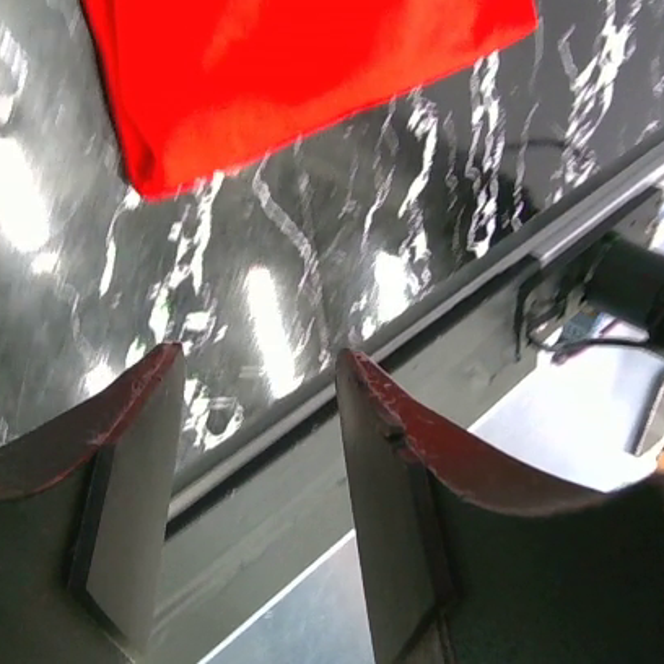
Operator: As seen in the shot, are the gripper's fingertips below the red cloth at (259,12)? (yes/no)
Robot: Yes.
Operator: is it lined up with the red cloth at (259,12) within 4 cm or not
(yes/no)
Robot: Yes.
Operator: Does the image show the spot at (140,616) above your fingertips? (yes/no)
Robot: No.
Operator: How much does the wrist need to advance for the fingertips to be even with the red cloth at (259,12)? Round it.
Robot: Roughly 14 cm.
